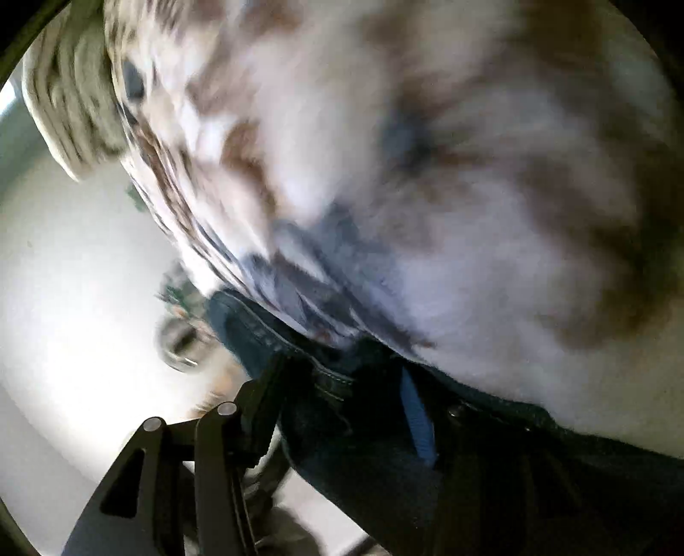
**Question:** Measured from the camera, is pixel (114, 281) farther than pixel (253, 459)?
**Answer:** yes

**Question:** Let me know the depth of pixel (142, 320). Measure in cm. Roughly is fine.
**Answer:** 141

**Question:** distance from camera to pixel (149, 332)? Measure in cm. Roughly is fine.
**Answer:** 145

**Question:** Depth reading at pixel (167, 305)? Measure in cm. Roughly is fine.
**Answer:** 153

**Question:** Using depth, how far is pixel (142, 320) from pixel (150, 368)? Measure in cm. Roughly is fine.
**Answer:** 35

